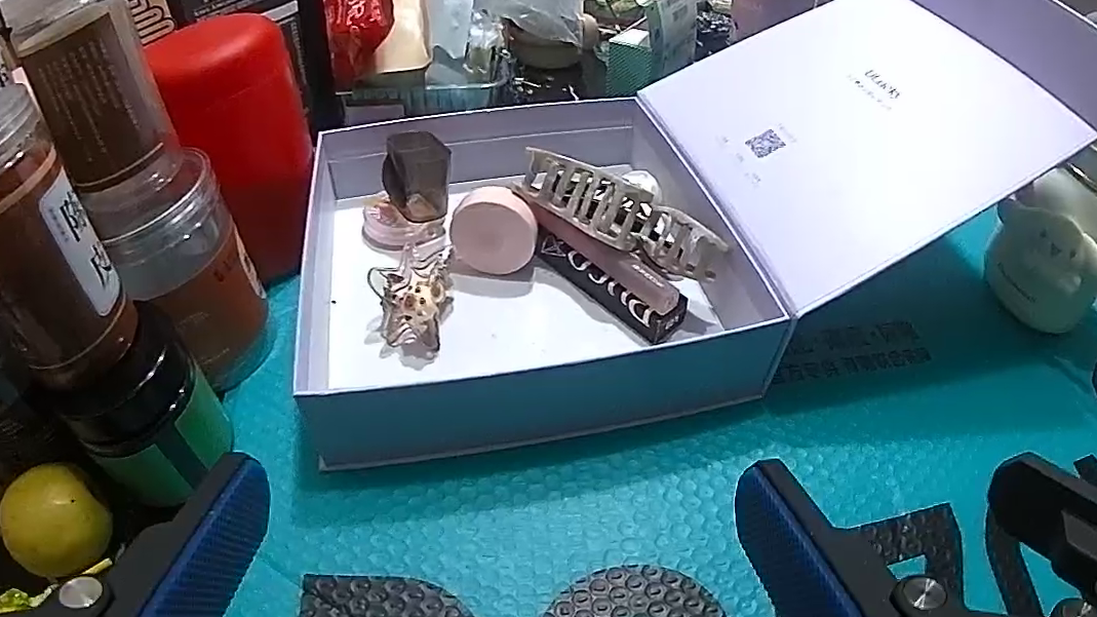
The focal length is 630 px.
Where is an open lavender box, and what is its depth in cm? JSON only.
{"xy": [550, 399], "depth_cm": 26.8}
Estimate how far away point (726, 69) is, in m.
0.39
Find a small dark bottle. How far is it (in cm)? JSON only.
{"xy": [416, 174], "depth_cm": 37.0}
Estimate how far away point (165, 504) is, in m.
0.26
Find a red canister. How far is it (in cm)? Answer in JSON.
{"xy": [232, 112], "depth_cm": 30.8}
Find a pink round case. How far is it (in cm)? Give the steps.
Position in the image: (493, 231)
Endpoints: (494, 186), (494, 276)
Apparent span = 276 − 186 = 90 px
Physical span ≈ 5.4 cm
Distance = focal length × physical span ÷ apparent span = 630 × 5.4 ÷ 90 = 37.8 cm
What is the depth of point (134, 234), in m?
0.25
